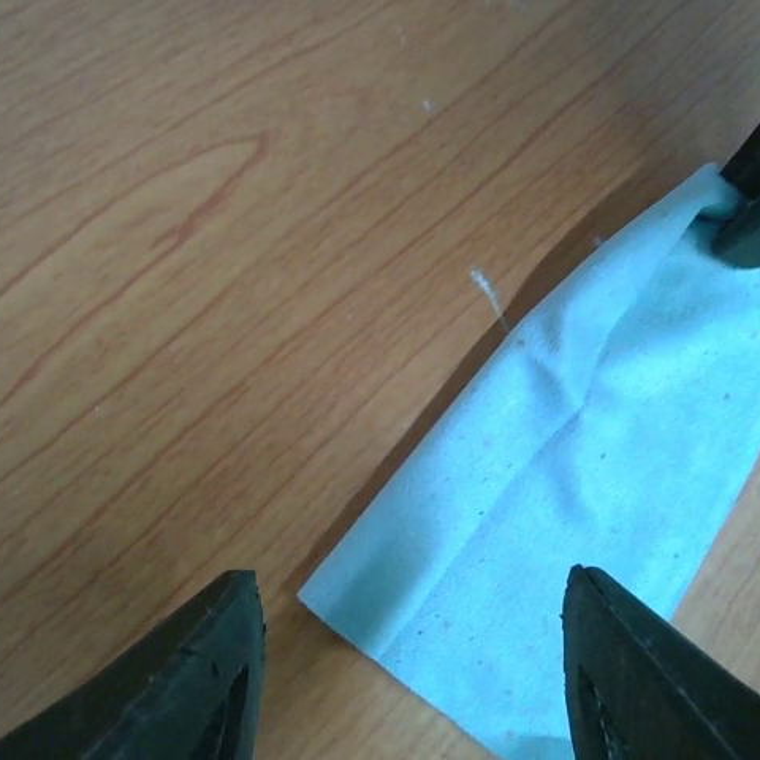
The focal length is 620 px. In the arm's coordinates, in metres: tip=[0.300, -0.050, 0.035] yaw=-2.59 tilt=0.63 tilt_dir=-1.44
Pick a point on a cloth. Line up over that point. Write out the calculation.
Cloth: pixel (615, 475)
Where the gripper would land: (372, 579)
Error right in the image ~ 0.056 m
Error up in the image ~ 0.020 m
Image right, in the arm's axes = (cos(yaw), sin(yaw)) = (cos(-2.59), sin(-2.59)) = (-0.852, -0.524)
Image up, in the arm's axes = (-sin(yaw), cos(yaw)) = (0.524, -0.852)
Move = error right * image right + error up * image up = 0.056 * (-0.852, -0.524) + 0.020 * (0.524, -0.852) = (-0.037, -0.046) m
Goal = tip + move = (0.300, -0.050) + (-0.037, -0.046) = (0.263, -0.096) m
Length of the move = sqrt((-0.037)**2 + (-0.046)**2) = 0.059 m
Lined up before the move (within 0.02 m)? 0.059 >= 0.02, so no
